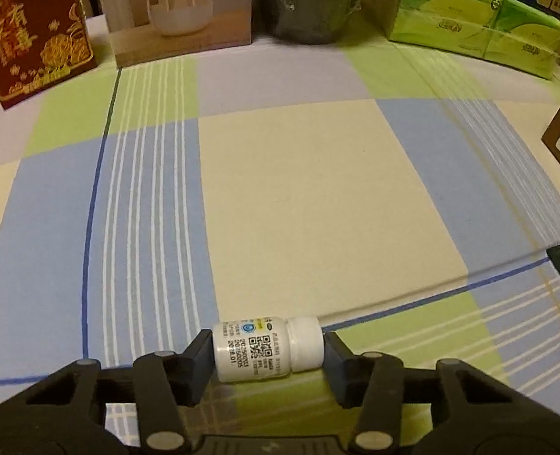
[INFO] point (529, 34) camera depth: 312 mm
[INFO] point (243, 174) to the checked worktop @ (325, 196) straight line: 53 mm
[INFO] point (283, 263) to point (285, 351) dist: 56 mm
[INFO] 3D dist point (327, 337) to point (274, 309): 39 mm
